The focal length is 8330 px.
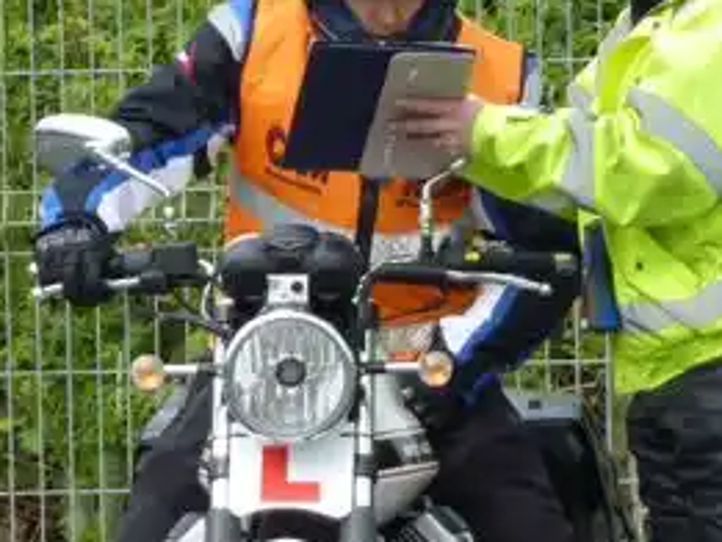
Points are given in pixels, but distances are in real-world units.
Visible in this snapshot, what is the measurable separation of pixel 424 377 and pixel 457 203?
61.7 inches

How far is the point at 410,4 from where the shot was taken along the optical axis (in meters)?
15.1

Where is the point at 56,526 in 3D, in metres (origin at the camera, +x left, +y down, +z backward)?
(0.70, 0.59, -19.22)

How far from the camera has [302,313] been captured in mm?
14028

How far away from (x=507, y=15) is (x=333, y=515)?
5.26m

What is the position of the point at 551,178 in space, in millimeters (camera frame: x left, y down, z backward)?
(-332, -161, -14485)

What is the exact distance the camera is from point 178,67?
15603 millimetres

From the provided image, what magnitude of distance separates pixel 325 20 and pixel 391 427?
99 centimetres

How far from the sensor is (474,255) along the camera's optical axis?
48.2 feet

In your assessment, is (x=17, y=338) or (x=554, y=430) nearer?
(x=554, y=430)

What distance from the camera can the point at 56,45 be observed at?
62.5ft

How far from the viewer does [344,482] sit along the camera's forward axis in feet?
46.0

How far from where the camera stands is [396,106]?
1440 cm

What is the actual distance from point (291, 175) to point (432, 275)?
3.90 feet

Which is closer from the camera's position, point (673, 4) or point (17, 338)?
point (673, 4)

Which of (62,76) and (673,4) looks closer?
(673,4)

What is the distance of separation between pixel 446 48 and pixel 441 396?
89 centimetres

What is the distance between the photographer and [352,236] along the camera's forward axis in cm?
1543

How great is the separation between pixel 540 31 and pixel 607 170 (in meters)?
4.62

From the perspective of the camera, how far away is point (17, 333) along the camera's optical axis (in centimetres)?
1912

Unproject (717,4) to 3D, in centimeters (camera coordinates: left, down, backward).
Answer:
(-63, -47, -1464)
